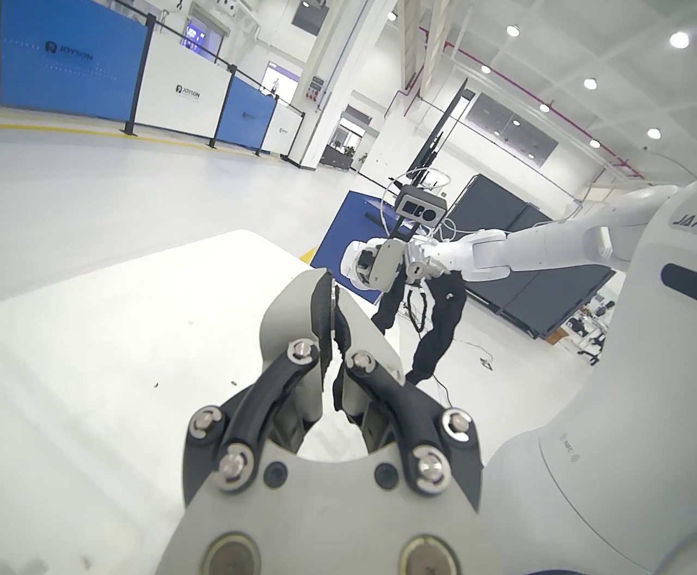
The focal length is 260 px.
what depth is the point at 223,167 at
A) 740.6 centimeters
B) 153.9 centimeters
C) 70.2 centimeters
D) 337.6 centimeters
D

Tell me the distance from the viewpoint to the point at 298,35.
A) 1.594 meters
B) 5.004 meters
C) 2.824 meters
B

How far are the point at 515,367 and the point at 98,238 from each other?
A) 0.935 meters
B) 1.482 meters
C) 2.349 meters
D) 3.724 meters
D

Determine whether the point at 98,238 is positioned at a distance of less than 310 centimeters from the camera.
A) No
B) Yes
B

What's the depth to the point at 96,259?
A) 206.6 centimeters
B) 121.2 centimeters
B

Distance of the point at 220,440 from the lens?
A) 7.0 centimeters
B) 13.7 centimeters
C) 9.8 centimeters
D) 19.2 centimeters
A

